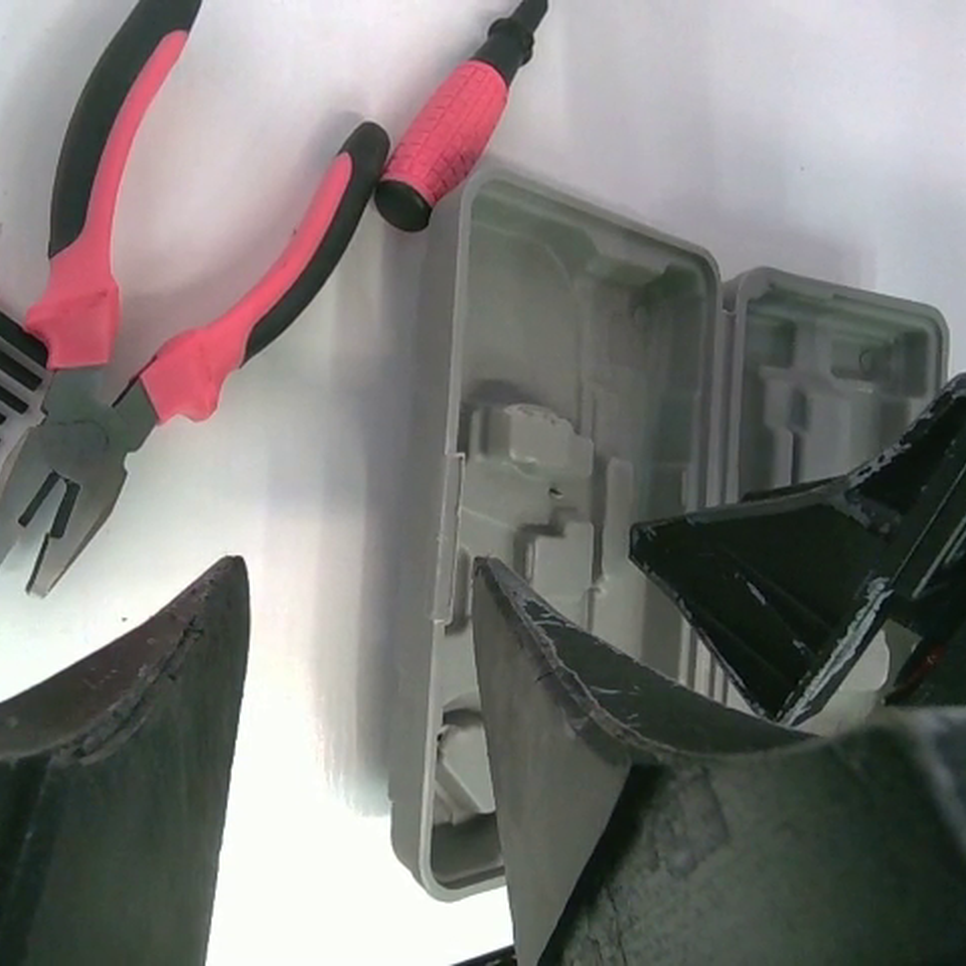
the pliers at (75, 451) lateral side vs the fingertips:
left
lateral gap from the jaws to the red-handled screwdriver at (447, 139):
right 1.0 inches
the red-handled screwdriver at (447, 139) depth along approach from the fingertips:
5.6 inches
gripper advance needed to reach the pliers at (75, 451):
1.7 inches
